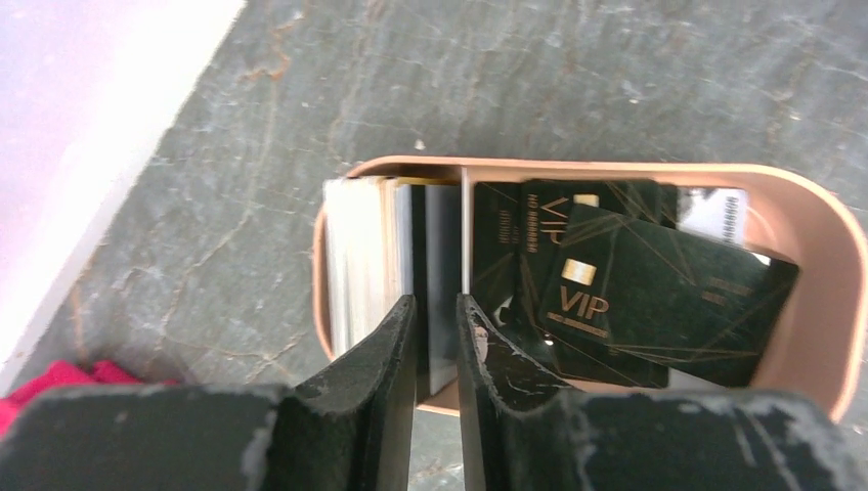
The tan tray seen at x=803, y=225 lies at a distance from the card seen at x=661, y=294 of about 52 mm.
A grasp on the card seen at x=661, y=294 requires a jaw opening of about 54 mm.
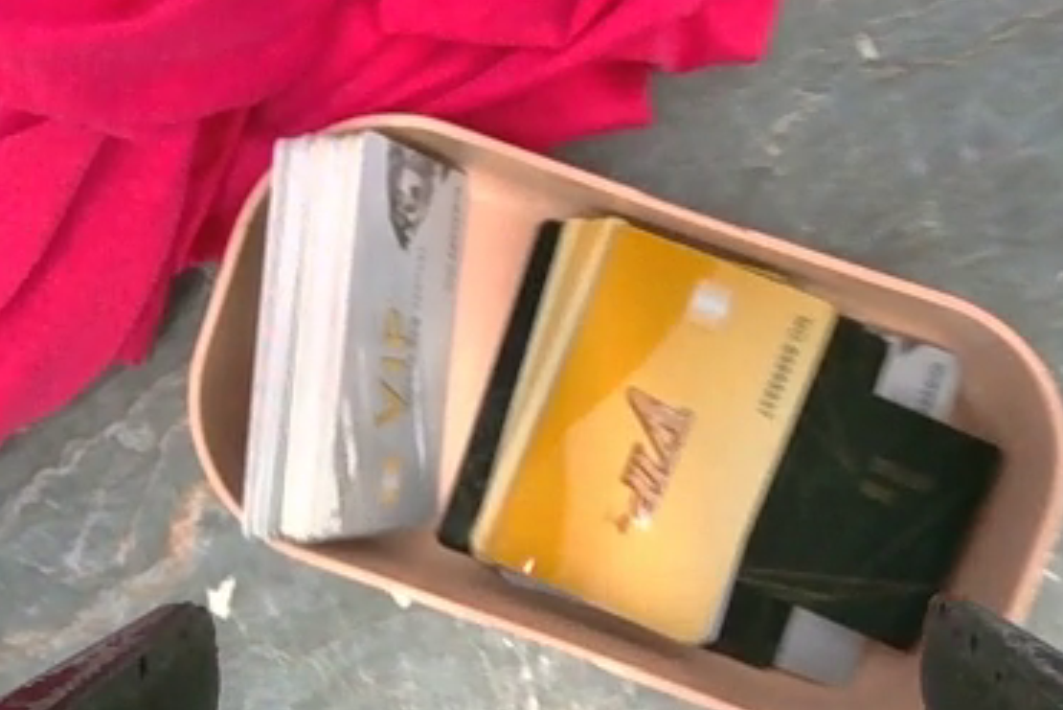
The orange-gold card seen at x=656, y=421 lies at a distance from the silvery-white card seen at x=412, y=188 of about 77 mm.
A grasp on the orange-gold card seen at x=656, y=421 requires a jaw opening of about 57 mm.
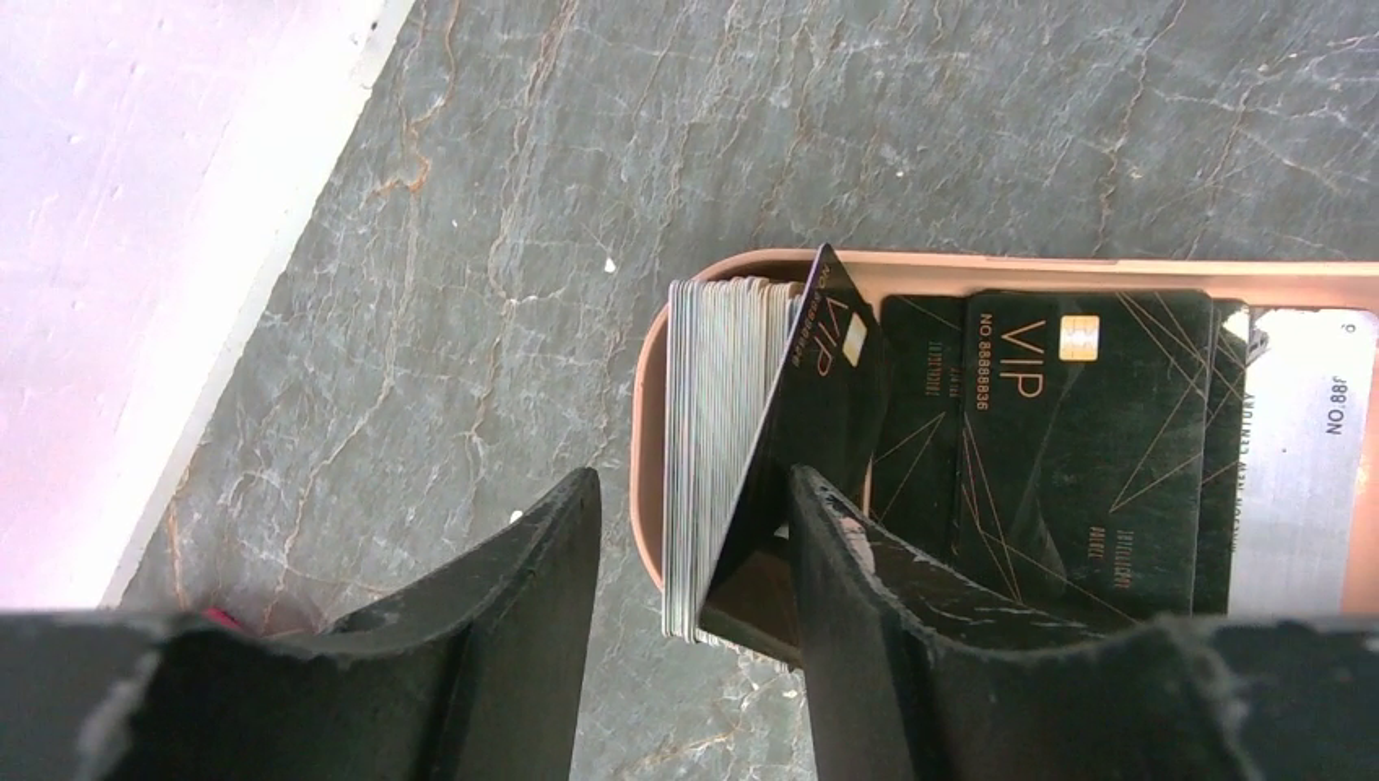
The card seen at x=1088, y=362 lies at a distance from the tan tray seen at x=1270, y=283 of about 39 mm.
